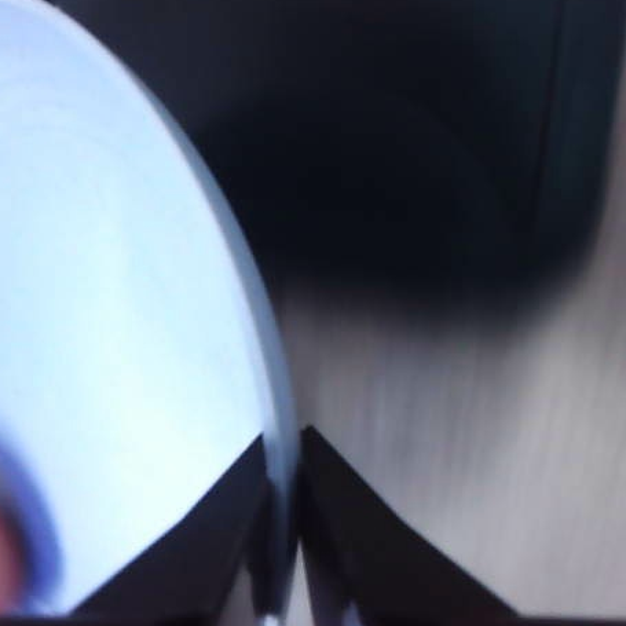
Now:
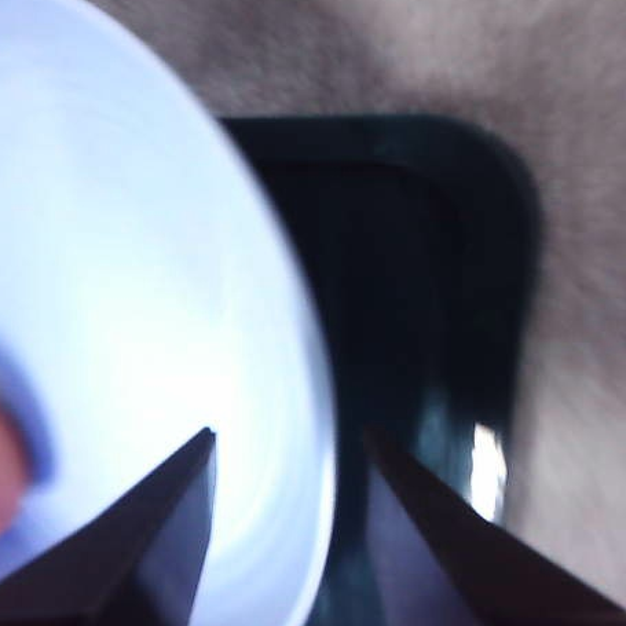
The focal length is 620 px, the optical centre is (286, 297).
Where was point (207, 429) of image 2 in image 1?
on the gripper
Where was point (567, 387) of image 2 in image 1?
out of view
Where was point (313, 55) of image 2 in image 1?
out of view
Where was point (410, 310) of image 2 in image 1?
out of view
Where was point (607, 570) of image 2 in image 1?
out of view
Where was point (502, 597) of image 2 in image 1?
on the gripper
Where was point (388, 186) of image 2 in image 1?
out of view
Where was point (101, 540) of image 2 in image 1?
on the gripper
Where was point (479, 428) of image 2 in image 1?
out of view
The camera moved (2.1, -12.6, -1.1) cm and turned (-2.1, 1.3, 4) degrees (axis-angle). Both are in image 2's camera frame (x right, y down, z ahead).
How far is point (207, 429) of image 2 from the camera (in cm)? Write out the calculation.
In image 1: it moves with the camera, so can't triangulate
Estimated depth ≈ 12.3 cm
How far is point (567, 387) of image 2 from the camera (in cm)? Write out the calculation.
In image 1: out of view, so can't triangulate
Estimated depth ≈ 12.3 cm
